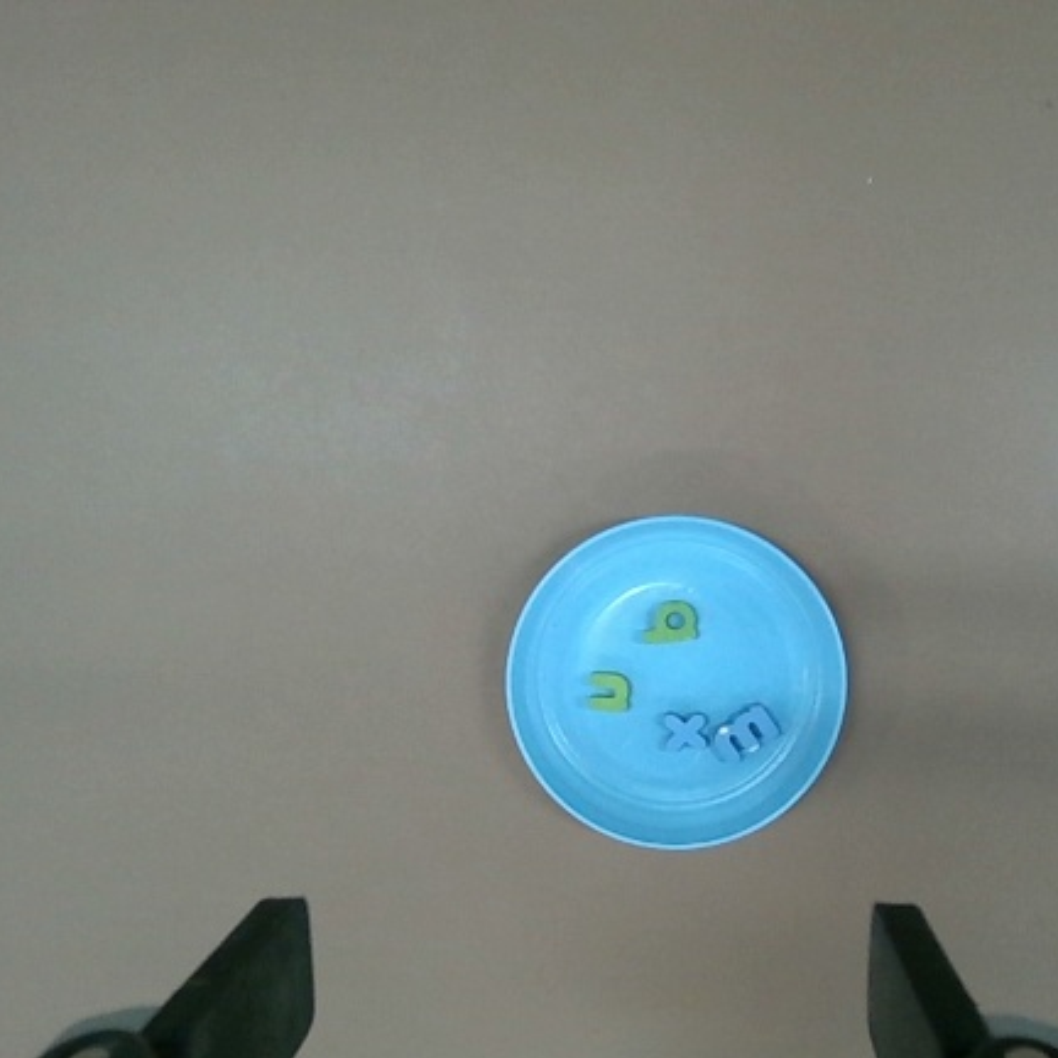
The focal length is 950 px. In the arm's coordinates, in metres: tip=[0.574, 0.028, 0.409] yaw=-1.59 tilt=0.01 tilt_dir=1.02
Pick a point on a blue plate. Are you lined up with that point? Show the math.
Blue plate: pixel (677, 672)
Where the gripper would land: (642, 645)
Error right in the picture ≈ 0.020 m
Error up in the picture ≈ -0.017 m
Picture right, in the arm's axes = (cos(yaw), sin(yaw)) = (cos(-1.59), sin(-1.59)) = (-0.019, -1.000)
Picture up, in the arm's axes = (-sin(yaw), cos(yaw)) = (1.000, -0.019)
Move = error right × picture right + error up × picture up = 0.020 × (-0.019, -1.000) + (-0.017) × (1.000, -0.019) = (-0.017, -0.020) m
Goal = tip + move = (0.574, 0.028) + (-0.017, -0.020) = (0.557, 0.008) m
Length of the move = √((-0.017)² + (-0.020)²) = 0.026 m
Lined up (within 0.02 m)? 0.026 ≥ 0.02, so no
